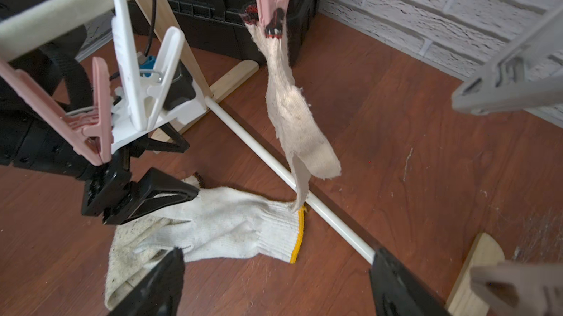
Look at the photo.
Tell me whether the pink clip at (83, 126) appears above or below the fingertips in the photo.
Above.
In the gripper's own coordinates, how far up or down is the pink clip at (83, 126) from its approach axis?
Up by 0.023 meters.
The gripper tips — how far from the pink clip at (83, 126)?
0.136 meters.
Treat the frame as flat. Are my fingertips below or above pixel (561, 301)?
Above.
